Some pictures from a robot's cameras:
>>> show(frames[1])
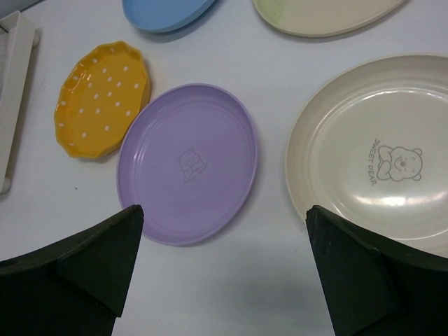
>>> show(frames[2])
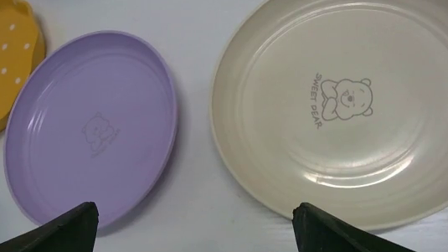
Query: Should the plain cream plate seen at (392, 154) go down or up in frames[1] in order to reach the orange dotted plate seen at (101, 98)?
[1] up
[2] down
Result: [1]
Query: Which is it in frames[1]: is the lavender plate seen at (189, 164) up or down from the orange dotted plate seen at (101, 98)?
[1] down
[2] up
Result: [1]
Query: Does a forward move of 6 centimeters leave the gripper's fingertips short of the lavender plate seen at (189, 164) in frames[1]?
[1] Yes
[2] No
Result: [1]
